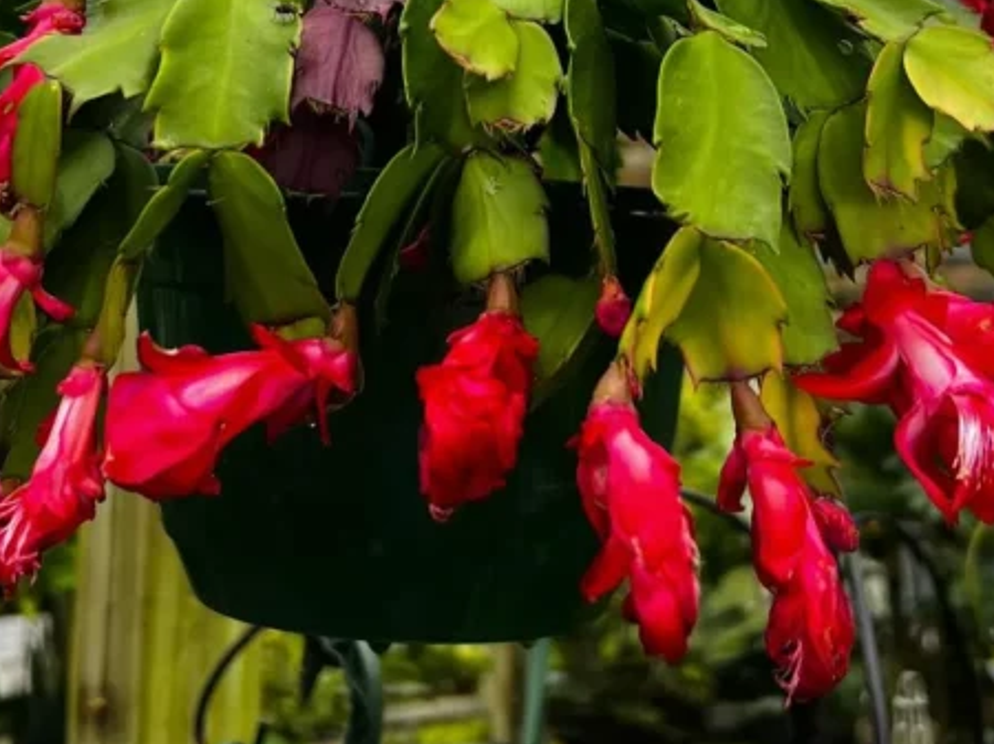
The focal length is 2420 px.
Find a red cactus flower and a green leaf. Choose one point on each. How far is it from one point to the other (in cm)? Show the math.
Red cactus flower: at (794, 555), depth ~ 66.1 cm
Green leaf: at (718, 140), depth ~ 71.7 cm
Difference across the image ~ 11.3 cm
Depth difference = 71.7 - 66.1 = 5.6 cm
Total distance = sqrt(difference across the image**2 + depth difference**2) = sqrt(11.3**2 + 5.6**2) = 12.6 cm
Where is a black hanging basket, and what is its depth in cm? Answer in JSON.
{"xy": [369, 469], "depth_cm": 82.8}
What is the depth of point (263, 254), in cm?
74.4
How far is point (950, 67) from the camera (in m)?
0.729
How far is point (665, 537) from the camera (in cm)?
65.6
